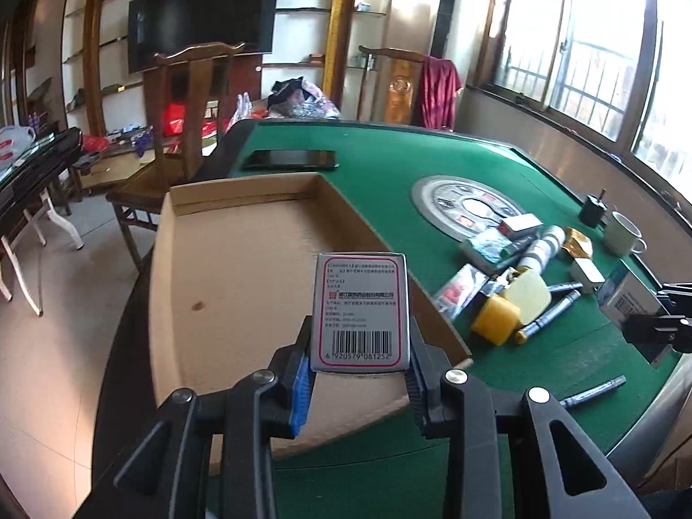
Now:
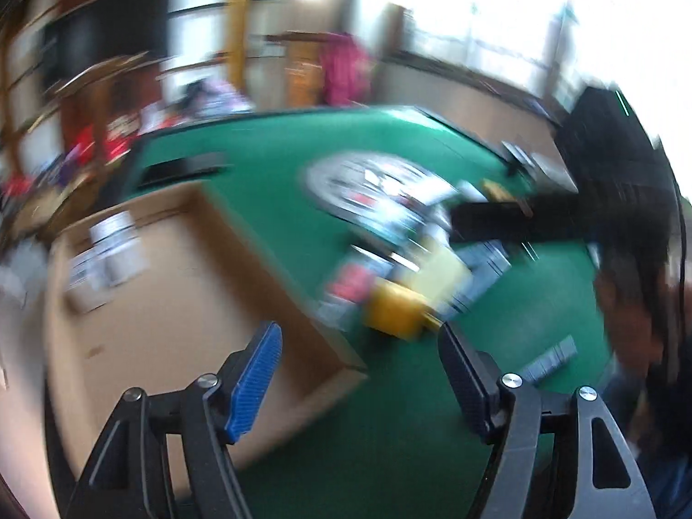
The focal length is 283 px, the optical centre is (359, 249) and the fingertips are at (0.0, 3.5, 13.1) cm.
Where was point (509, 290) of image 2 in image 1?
[580, 321]
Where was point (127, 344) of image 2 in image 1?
[235, 308]
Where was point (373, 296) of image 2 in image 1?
[479, 306]
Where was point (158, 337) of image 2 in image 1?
[270, 308]
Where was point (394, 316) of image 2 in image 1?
[498, 324]
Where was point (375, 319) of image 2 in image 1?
[481, 325]
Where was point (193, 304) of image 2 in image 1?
[309, 284]
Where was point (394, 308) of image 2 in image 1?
[500, 317]
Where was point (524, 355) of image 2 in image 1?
[584, 382]
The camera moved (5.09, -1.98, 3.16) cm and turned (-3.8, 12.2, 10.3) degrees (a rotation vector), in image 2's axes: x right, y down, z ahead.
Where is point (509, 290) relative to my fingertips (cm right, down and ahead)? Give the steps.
In image 1: (580, 321)
Lens distortion: too large to triangulate
Estimated depth ≈ 28.2 cm
Right of the camera ≈ 16.8 cm
Down from the camera ≈ 4.6 cm
Offset = (right, down, depth) - fingertips = (16.8, 4.6, 28.2) - (0.0, 3.5, 13.1) = (16.8, 1.1, 15.1) cm
Between the fingers? no
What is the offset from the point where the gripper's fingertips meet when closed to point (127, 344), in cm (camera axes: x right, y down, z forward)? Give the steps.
In image 1: (235, 308)
Lens distortion: too large to triangulate
Estimated depth ≈ 16.3 cm
Right of the camera ≈ -19.0 cm
Down from the camera ≈ 7.8 cm
Offset = (right, down, depth) - fingertips = (-19.0, 7.8, 16.3) - (0.0, 3.5, 13.1) = (-19.0, 4.3, 3.2) cm
Between the fingers? no
